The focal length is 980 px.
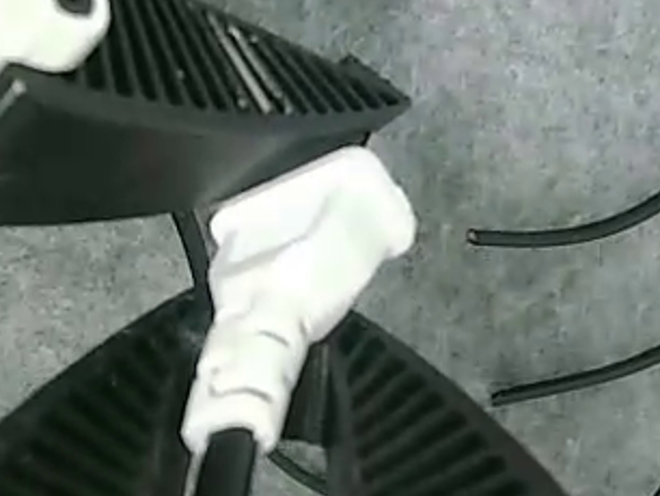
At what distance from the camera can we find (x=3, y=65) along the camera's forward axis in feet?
0.304

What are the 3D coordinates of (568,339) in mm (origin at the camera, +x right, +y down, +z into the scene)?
(70, 27, 296)

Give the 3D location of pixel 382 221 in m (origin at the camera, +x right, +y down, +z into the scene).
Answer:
(0.007, -0.004, 0.134)

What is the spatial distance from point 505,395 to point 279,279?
0.182 m

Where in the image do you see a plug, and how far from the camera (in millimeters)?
(300, 244), 124 millimeters

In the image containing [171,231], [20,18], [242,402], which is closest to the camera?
[20,18]

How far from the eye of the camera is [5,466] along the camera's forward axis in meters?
0.096

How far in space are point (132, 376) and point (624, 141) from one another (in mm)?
208

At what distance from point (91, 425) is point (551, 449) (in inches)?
8.75

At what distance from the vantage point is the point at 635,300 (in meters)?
0.300

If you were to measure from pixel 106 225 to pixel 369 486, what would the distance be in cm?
15.4

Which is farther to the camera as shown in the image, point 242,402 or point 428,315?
point 428,315

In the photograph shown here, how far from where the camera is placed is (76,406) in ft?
0.346

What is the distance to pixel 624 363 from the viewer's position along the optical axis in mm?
300

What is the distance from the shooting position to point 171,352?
4.65 inches

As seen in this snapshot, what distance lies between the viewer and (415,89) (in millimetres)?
259

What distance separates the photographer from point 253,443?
0.365 ft
